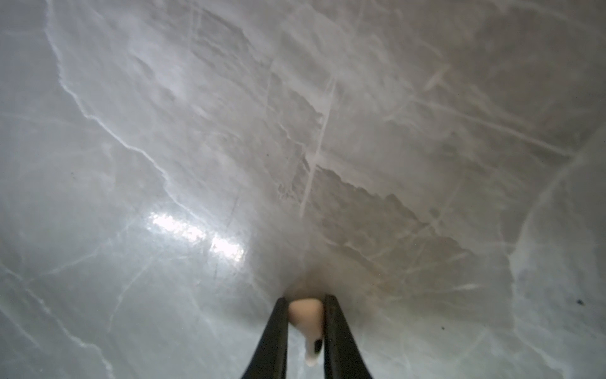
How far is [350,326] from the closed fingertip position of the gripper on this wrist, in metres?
0.025

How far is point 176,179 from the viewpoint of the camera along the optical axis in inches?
3.37

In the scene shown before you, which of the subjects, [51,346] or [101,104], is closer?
[101,104]

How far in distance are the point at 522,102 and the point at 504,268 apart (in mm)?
65

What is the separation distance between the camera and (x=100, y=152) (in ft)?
0.273

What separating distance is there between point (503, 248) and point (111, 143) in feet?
0.548

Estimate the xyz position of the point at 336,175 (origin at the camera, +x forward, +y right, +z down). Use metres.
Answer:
(0.086, 0.014, -0.005)

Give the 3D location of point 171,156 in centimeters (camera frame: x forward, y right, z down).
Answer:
(8.4, -5.1, -1.2)

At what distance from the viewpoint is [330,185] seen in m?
0.087

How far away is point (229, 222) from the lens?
3.51 inches

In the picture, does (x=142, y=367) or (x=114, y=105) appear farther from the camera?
(x=142, y=367)

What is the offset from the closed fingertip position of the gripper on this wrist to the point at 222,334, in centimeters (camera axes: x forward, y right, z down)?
(0.5, -3.8, 1.3)

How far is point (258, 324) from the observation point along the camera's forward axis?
9.9 cm

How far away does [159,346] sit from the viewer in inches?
3.98

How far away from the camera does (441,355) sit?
10.3 centimetres

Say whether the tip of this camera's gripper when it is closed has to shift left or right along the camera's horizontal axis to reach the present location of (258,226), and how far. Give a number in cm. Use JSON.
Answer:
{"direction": "left", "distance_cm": 1.9}

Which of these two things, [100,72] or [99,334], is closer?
[100,72]

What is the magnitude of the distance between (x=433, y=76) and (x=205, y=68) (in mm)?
84

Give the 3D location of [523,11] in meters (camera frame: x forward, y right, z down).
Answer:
(0.075, 0.079, -0.058)

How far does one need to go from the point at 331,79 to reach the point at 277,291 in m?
0.085

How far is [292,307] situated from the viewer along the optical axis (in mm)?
93

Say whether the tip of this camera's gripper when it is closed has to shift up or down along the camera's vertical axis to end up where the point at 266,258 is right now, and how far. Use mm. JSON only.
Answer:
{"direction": "up", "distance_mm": 23}

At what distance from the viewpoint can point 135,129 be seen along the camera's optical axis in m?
0.082

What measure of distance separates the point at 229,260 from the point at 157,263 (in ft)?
0.103

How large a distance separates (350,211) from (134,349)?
4.69 inches
